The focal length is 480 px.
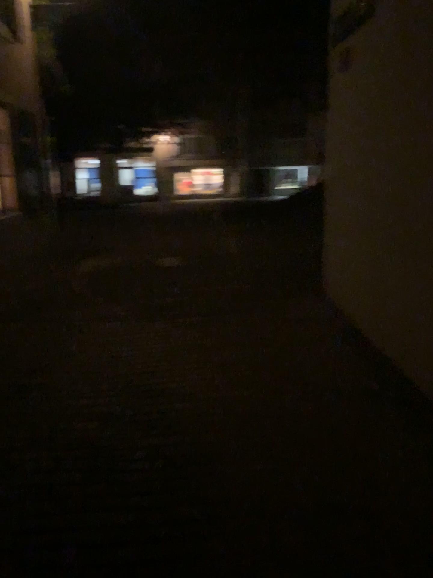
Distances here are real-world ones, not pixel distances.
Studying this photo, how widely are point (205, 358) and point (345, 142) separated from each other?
6.62 feet

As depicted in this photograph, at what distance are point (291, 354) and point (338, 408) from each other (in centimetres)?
87

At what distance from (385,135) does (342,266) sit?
1255 mm

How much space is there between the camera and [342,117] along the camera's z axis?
3812 millimetres

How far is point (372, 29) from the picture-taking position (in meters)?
3.11

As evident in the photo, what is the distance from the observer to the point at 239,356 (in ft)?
12.3

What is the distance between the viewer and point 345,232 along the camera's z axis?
3.86 metres

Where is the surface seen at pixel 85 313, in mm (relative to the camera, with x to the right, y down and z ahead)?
(-1290, 310, 4812)

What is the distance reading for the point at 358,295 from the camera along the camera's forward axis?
3.53 m

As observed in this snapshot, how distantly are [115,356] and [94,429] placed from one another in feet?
3.46

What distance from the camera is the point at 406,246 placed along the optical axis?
2727mm

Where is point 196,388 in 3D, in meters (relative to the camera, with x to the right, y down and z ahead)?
(-0.13, 0.71, 3.27)

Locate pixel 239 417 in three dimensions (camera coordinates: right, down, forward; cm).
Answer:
(14, 80, 286)

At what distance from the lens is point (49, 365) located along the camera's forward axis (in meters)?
3.67

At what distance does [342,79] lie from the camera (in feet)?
12.2

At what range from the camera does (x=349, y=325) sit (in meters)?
4.14
